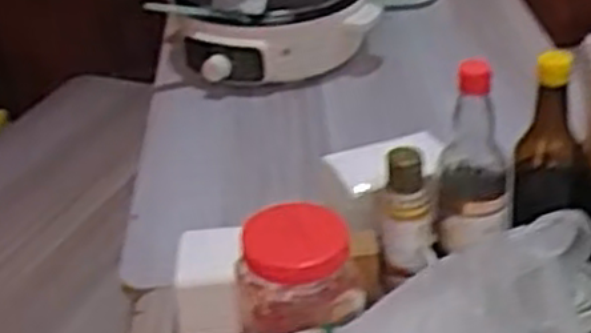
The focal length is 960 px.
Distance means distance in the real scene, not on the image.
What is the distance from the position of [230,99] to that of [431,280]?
35.04 inches

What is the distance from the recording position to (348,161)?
112.5cm

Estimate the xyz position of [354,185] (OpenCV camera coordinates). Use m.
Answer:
(0.069, 0.022, 1.124)

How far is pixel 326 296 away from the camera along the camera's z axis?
0.826m

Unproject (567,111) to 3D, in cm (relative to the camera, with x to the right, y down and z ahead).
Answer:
(25.2, -5.1, 89.0)

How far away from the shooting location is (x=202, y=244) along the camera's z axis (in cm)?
98.0

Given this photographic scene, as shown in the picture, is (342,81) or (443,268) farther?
(342,81)

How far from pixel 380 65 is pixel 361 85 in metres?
0.053

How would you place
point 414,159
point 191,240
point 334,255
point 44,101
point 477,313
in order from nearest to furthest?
point 477,313, point 334,255, point 414,159, point 191,240, point 44,101

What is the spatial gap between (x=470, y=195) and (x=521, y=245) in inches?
13.36

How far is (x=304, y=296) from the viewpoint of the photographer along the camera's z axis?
32.54 inches

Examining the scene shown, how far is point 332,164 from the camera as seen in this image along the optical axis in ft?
3.680

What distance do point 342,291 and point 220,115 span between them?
71.0 centimetres

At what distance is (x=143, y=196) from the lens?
1222 mm

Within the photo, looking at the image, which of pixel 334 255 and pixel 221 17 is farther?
pixel 221 17

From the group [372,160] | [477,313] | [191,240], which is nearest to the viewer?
[477,313]

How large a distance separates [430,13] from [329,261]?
3.596 ft

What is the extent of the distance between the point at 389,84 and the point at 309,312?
0.723 m

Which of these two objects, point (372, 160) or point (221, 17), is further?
point (221, 17)

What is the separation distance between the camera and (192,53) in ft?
4.859

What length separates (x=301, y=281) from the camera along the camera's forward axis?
785 mm

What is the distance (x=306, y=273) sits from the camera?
77.8cm

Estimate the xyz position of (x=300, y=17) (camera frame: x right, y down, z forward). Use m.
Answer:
(0.007, -0.221, 1.431)
